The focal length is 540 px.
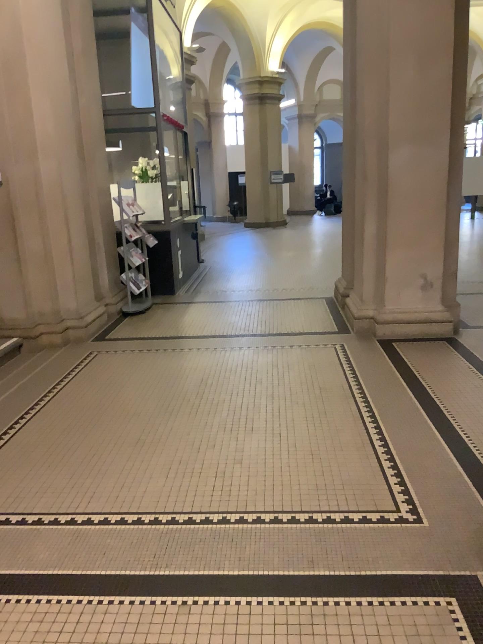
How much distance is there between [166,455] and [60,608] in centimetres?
114

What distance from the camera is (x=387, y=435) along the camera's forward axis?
10.4ft

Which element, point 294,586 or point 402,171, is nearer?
point 294,586

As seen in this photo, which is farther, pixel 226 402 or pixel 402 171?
pixel 402 171

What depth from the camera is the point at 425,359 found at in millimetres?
4426

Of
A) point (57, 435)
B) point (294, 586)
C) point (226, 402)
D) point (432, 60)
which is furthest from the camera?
point (432, 60)

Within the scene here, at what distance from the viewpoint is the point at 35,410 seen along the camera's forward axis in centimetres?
377

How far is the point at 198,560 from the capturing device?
219 centimetres

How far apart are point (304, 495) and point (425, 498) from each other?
568 millimetres

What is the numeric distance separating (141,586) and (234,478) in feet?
2.70

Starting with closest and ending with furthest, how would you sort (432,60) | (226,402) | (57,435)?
(57,435), (226,402), (432,60)

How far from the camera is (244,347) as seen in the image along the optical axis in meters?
4.93

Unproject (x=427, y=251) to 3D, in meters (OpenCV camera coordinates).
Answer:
(1.71, -0.58, 4.91)

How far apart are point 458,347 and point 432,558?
9.39 ft

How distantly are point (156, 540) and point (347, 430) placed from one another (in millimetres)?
1409

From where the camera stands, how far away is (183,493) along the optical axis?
2672 millimetres

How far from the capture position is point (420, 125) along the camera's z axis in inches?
186

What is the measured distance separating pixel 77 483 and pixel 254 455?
95 centimetres

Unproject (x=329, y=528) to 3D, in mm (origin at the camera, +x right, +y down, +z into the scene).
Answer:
(391, 936, 2355)

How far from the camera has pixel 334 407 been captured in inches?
141

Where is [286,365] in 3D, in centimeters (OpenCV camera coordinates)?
(38, 41, 445)

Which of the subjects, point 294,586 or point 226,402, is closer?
point 294,586

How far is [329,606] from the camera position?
1922 millimetres
